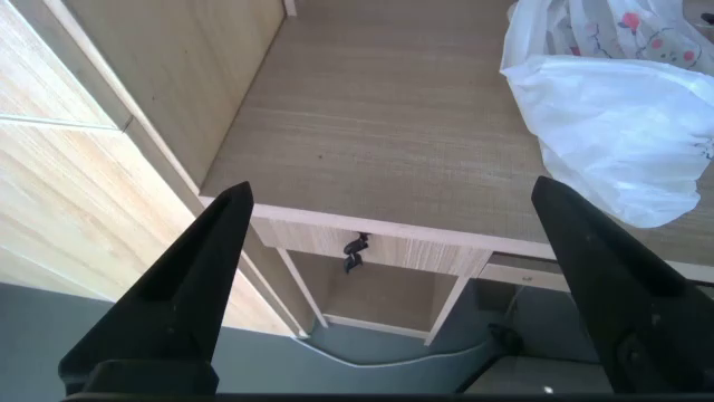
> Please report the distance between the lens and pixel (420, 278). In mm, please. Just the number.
891
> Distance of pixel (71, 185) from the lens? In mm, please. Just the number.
359
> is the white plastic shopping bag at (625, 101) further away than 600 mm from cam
Nope
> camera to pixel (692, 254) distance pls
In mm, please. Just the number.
309
